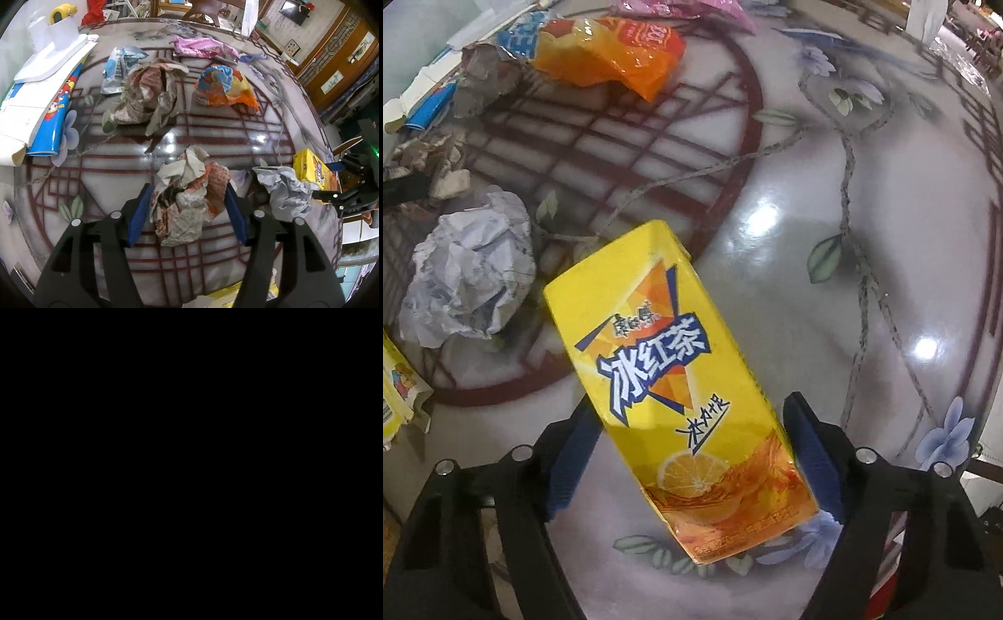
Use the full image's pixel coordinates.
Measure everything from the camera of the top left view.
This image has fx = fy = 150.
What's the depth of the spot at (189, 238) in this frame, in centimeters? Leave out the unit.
10.2
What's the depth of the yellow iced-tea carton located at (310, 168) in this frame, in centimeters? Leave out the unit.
16.0
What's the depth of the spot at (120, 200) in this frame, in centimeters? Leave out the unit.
12.8
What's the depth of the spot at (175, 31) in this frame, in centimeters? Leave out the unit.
29.1
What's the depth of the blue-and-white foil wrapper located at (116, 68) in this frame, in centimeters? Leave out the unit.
16.0
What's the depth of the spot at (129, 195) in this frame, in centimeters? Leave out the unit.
13.2
